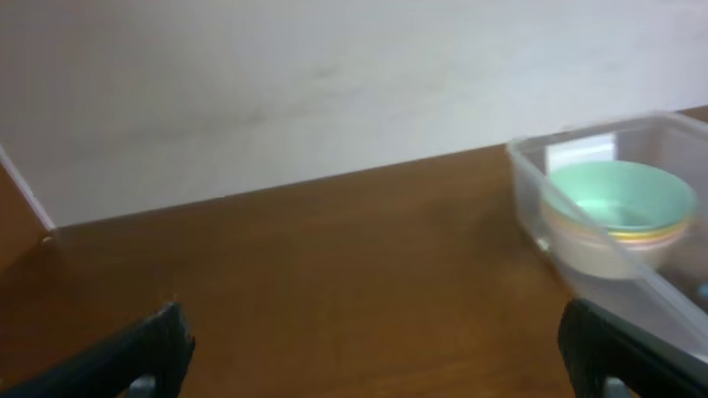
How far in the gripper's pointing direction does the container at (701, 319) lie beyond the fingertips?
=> 3.2 inches
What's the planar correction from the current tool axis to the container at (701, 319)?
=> right by 6.7 inches; down by 3.2 inches
